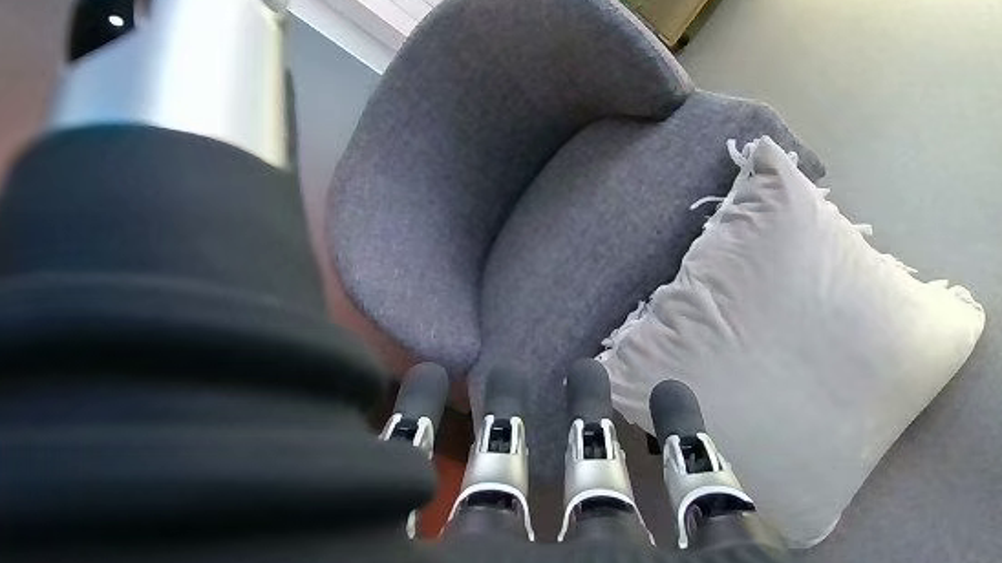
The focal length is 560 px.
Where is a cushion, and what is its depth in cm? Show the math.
Pixel: (807, 339)
Edges: (682, 266), (899, 433)
Apparent span = √((899 - 682)² + (433 - 266)²) = 274 px
Actual span ≈ 32.8 cm
Depth = focal length · actual span / apparent span = 560 · 32.8 / 274 = 67.0 cm
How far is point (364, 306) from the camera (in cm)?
101.5
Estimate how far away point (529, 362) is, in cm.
85.0
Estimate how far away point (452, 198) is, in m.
1.292
